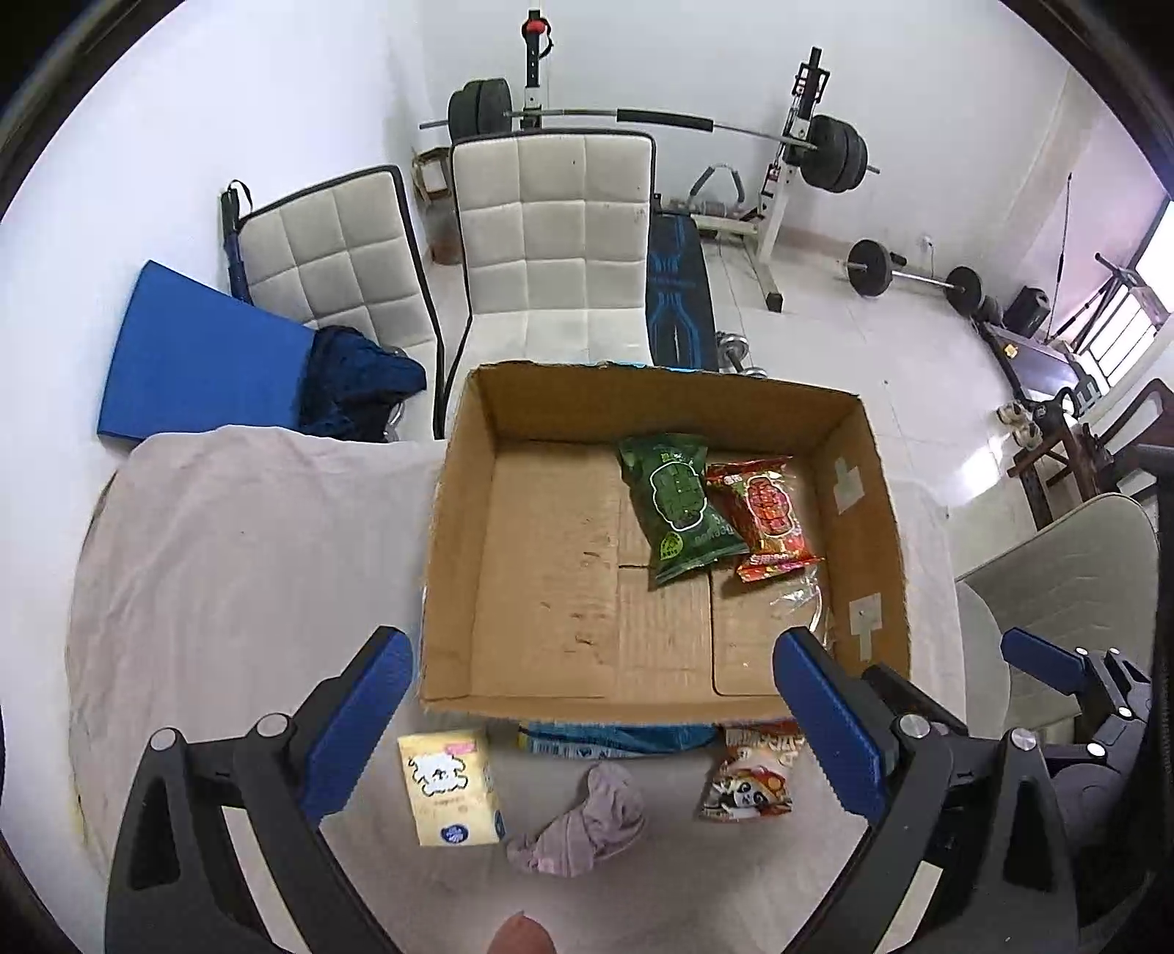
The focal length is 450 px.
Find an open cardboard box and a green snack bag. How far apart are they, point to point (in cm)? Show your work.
Open cardboard box: at (447, 528), depth: about 30.0 cm
Green snack bag: at (679, 505), depth: about 36.2 cm
Difference across the image: about 17.1 cm
Depth difference = 36.2 - 30.0 = 6.2 cm
Total distance = sqrt(difference across the image^2 + depth difference^2) = sqrt(17.1^2 + 6.2^2) = 18.2 cm
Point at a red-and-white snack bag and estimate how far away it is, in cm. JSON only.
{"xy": [748, 778], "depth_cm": 28.8}
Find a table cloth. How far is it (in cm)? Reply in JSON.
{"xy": [219, 572], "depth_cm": 35.3}
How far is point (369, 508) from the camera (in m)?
0.40
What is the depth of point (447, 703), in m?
0.25
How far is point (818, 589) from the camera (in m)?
0.36
